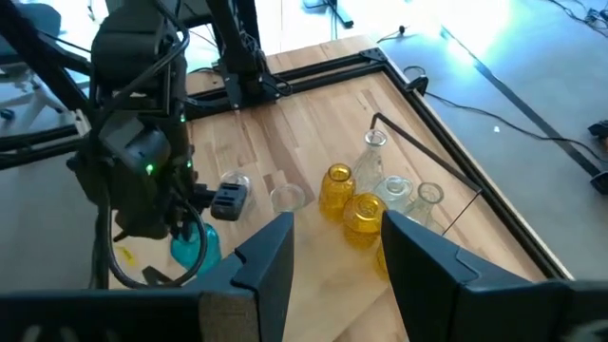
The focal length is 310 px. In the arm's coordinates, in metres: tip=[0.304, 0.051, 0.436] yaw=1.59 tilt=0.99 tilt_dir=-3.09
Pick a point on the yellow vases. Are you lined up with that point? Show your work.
Yellow vases: pixel (351, 205)
Where the gripper would land if lowered vertically: below the image
Offset right in the image ≈ 0.035 m
Offset up in the image ≈ 0.187 m
Image right, in the arm's axes = (cos(yaw), sin(yaw)) = (cos(1.59), sin(1.59)) = (-0.019, 1.000)
Image up, in the arm's axes = (-sin(yaw), cos(yaw)) = (-1.000, -0.019)
Move = offset right × image right + offset up × image up = 0.035 × (-0.019, 1.000) + 0.187 × (-1.000, -0.019) = (-0.188, 0.031) m
Target = tip + move = (0.304, 0.051) + (-0.188, 0.031) = (0.116, 0.082) m
Distance to move = √((-0.188)² + 0.031²) = 0.191 m
Lined up (within 0.02 m)? 0.191 ≥ 0.02, so no
